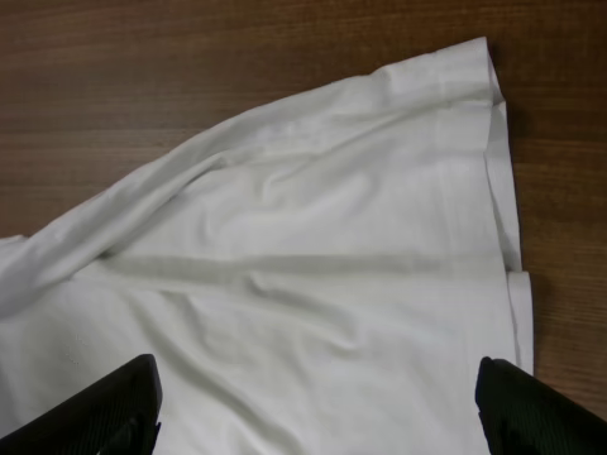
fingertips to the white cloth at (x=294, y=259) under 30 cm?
yep
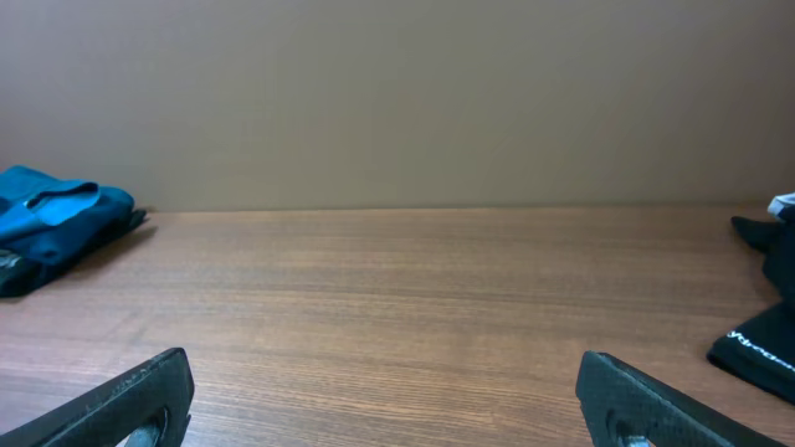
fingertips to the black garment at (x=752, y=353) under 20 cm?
nope
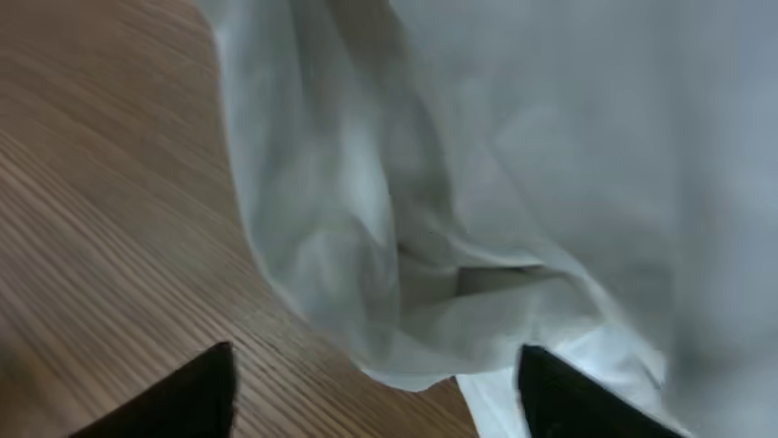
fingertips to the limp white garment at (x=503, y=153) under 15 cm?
yep
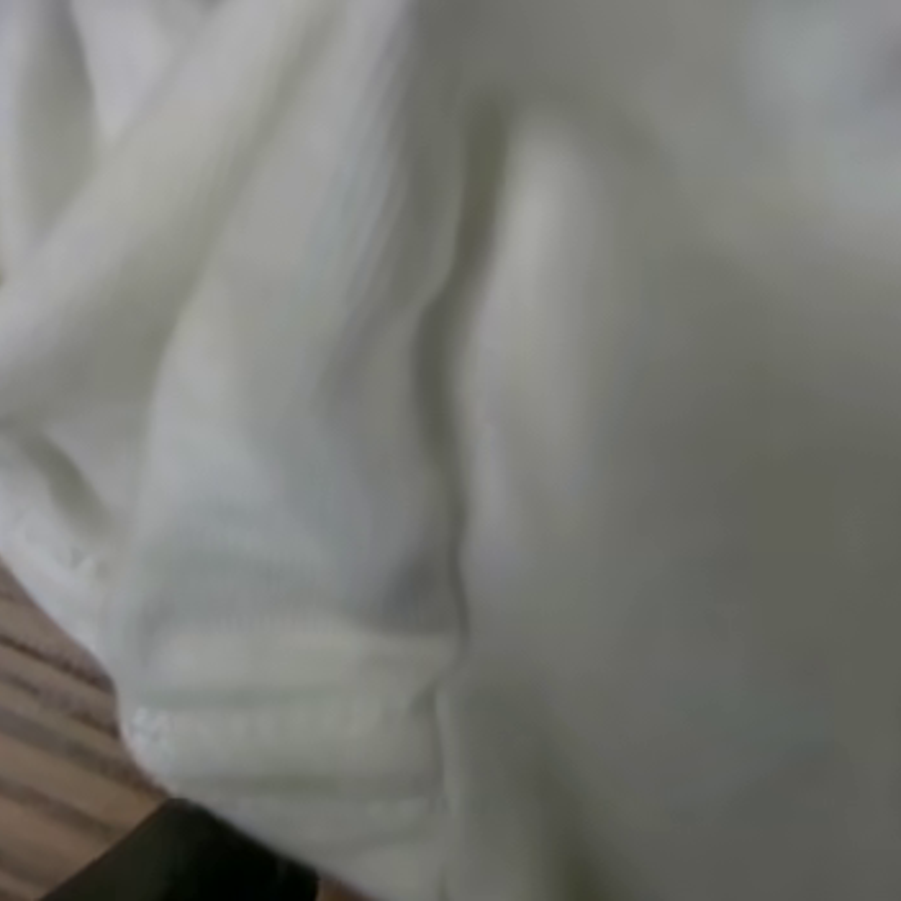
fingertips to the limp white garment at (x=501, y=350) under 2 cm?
nope
